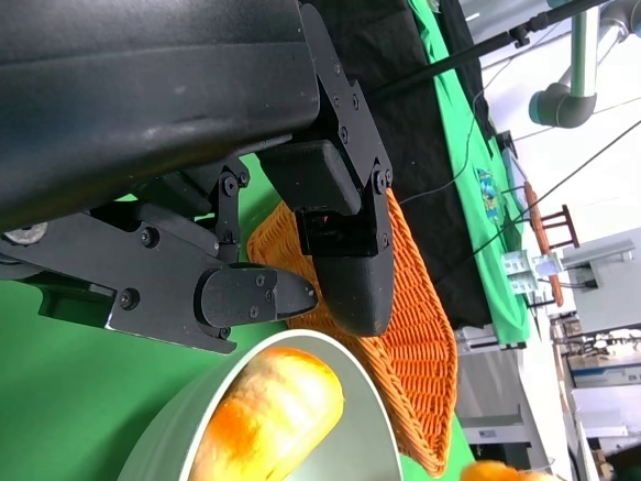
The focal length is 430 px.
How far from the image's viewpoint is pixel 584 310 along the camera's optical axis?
54.50 inches

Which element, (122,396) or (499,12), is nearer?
(122,396)

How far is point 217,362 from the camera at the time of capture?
0.313 metres

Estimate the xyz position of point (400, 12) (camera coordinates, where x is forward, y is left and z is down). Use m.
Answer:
(0.835, -0.157, -0.445)

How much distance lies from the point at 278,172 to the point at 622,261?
1687 millimetres

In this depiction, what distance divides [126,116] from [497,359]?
4.416ft

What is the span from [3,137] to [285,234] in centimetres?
29.2

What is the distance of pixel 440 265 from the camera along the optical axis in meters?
1.039

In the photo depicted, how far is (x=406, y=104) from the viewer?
0.907 meters

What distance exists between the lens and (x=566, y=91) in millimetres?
1375

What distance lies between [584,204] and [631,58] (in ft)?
2.092

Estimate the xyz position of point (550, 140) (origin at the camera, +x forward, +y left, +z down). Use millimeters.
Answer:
(1900, -1031, -449)

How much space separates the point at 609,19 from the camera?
142.5 centimetres

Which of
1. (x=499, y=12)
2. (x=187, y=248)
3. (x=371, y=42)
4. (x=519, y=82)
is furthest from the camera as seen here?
(x=519, y=82)

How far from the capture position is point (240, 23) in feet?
0.223

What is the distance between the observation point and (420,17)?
0.867 m

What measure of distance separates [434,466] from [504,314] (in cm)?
76.3

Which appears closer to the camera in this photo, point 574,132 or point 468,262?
point 468,262

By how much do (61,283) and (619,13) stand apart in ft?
6.143

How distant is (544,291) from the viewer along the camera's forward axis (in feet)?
3.815

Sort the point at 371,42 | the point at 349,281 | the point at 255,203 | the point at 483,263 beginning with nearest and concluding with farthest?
the point at 349,281
the point at 255,203
the point at 371,42
the point at 483,263

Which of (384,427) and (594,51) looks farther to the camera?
(594,51)

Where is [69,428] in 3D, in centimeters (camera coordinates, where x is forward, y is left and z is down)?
(22.1, 12.9, 9.7)
